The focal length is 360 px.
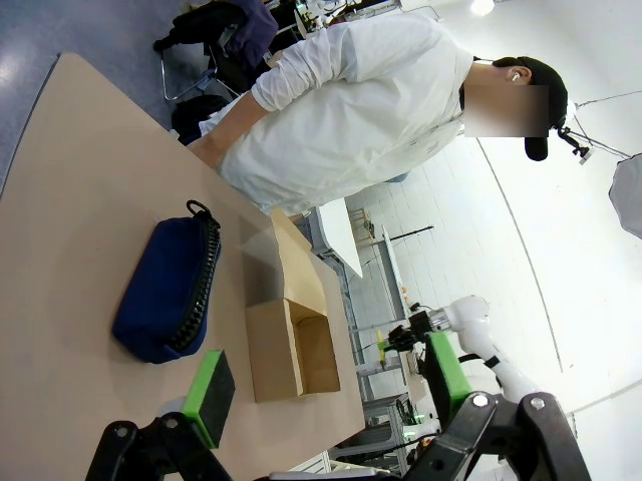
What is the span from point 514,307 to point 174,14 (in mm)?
4585

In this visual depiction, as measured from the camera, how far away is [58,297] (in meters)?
0.303

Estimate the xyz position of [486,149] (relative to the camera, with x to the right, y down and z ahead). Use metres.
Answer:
(2.301, -1.350, 4.662)

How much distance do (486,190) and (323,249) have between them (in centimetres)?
381.7

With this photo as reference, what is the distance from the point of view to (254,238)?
2.625 ft

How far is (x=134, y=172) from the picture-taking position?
1.549ft

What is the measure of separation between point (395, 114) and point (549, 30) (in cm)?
527.3

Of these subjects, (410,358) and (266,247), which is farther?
(410,358)

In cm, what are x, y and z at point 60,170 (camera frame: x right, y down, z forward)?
(-30.2, -8.6, 33.8)

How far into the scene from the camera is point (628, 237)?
341.4cm

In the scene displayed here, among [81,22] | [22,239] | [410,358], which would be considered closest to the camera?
[22,239]

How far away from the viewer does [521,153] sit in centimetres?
441.2

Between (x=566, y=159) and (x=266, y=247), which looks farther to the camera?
(x=566, y=159)

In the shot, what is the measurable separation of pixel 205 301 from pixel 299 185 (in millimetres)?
465

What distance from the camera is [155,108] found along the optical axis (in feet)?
6.275

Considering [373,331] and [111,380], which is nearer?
[111,380]

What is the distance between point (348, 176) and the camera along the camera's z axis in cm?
82.6

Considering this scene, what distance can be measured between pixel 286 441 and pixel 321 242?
2.921 ft

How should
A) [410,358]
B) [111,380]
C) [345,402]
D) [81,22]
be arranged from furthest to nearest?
1. [410,358]
2. [81,22]
3. [345,402]
4. [111,380]

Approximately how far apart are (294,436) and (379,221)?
4383 millimetres

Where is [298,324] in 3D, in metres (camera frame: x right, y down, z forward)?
(-0.059, 0.194, 0.884)

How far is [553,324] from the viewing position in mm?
3622

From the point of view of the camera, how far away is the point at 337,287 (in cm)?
134.3
